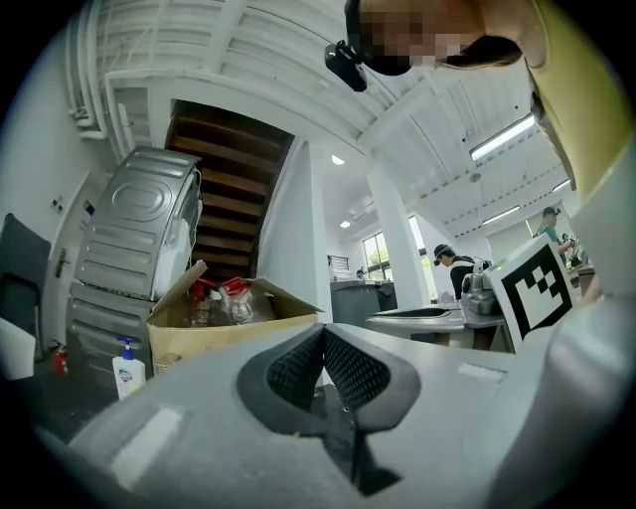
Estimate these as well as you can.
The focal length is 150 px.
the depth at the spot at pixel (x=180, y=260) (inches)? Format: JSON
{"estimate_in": 25.5}
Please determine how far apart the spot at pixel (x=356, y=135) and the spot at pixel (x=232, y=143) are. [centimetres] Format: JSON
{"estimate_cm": 137.5}
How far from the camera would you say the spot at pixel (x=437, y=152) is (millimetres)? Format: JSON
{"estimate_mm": 1557}
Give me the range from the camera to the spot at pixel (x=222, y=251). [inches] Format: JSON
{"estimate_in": 76.3}
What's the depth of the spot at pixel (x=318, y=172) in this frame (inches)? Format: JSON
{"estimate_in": 46.9}
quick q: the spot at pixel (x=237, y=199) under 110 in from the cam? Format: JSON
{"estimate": true}
